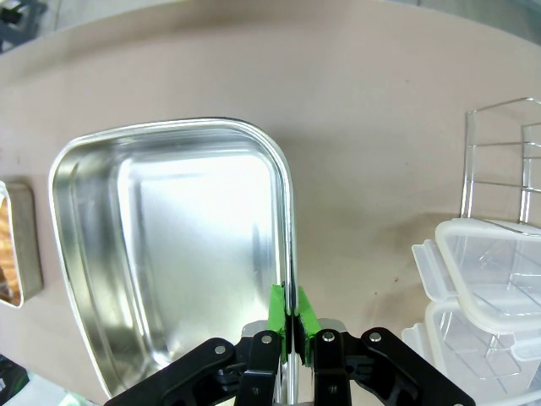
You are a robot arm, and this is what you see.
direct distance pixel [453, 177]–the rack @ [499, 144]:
7.4 centimeters
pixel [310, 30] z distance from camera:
27.9 centimeters
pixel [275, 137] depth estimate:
29.9 centimeters
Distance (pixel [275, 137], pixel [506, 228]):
28.3 centimeters
